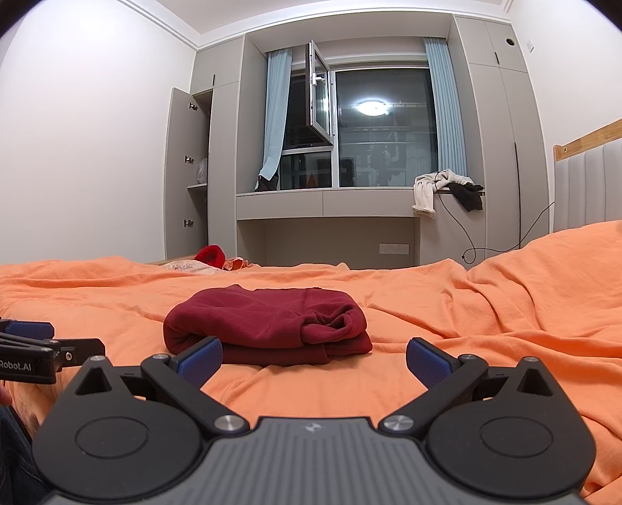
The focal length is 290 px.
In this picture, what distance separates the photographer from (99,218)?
154.3 centimetres

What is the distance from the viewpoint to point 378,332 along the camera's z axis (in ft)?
1.336

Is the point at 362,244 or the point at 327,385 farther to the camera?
the point at 362,244

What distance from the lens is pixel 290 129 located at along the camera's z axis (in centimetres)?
270.8

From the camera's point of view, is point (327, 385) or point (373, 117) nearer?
point (327, 385)

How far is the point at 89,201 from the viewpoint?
1443mm

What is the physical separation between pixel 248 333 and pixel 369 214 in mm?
1774

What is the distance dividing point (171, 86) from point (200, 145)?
2.229 ft

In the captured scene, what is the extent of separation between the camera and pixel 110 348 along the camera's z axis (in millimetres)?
279

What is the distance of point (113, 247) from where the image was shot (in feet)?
5.520

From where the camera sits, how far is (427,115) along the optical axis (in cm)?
248.0

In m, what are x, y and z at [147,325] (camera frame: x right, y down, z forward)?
(-0.246, 0.080, 0.369)

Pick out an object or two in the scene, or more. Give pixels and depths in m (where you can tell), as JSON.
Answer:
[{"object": "dark window", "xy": [383, 147]}, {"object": "grey wardrobe wall", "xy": [501, 155], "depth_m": 1.611}]

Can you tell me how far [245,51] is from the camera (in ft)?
6.696

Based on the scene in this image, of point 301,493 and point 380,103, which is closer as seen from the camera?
point 301,493

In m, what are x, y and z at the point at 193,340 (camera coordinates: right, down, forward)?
(-0.145, 0.083, 0.316)

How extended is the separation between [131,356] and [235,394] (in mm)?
146

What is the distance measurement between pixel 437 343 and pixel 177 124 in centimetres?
263.4
